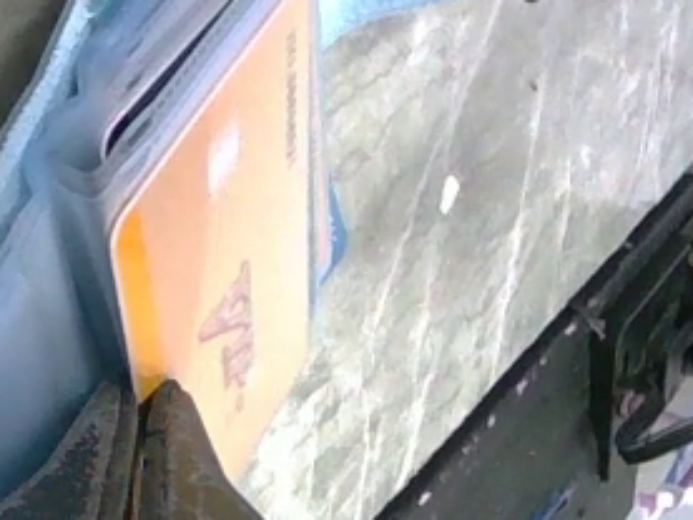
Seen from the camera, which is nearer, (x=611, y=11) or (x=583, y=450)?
(x=611, y=11)

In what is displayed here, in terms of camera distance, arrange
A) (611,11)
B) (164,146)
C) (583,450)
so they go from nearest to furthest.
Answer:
(164,146), (611,11), (583,450)

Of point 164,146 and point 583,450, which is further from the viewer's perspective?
point 583,450

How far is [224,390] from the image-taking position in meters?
0.166

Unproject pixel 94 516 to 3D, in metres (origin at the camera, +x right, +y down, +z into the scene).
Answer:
(-0.022, 0.022, 0.093)

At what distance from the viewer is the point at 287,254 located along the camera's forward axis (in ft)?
0.578

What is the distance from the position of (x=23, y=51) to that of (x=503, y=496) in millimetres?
246

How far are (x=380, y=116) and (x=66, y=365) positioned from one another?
12.8 centimetres

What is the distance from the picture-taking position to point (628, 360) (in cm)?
40.5

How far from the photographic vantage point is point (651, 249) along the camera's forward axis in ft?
1.422

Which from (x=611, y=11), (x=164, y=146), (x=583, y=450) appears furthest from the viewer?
(x=583, y=450)

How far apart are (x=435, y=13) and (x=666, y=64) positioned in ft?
0.582

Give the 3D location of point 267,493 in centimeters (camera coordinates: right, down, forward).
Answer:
(-1.8, 5.1, 23.4)

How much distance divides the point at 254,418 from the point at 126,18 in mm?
71

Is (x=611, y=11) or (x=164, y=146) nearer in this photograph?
(x=164, y=146)

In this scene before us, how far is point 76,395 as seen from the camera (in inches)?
5.23

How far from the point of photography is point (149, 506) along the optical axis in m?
0.097

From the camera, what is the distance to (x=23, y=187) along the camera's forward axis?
0.123 meters

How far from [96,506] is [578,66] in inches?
10.57

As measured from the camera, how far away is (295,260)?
0.180 meters

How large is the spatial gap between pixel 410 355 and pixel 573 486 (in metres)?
0.151

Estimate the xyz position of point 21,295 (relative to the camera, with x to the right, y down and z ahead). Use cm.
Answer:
(-3.7, 0.4, 12.0)

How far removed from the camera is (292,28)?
16.0cm
